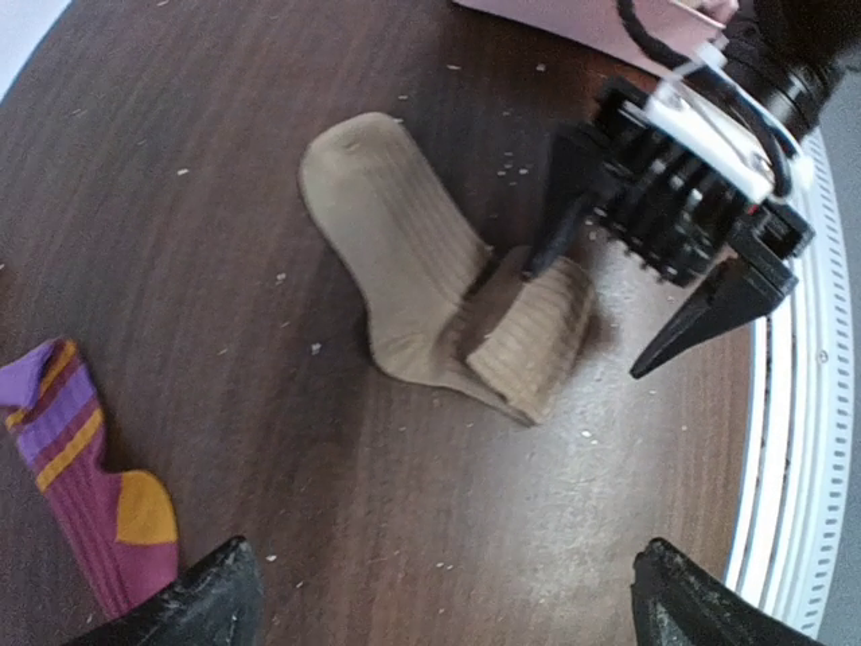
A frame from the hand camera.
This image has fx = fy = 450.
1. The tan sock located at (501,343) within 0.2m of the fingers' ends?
yes
